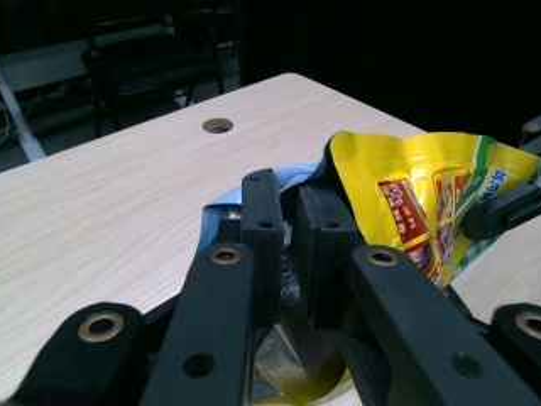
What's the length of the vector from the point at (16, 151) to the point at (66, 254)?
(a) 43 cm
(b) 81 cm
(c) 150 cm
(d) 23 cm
c
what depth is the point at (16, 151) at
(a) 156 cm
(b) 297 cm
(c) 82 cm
a
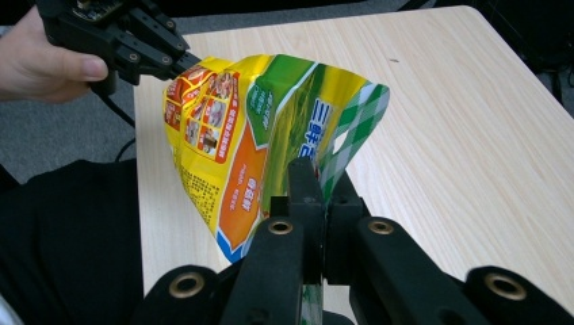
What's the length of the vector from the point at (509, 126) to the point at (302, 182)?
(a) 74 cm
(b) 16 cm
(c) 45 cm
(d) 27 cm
c
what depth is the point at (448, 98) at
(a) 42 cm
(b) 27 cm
a
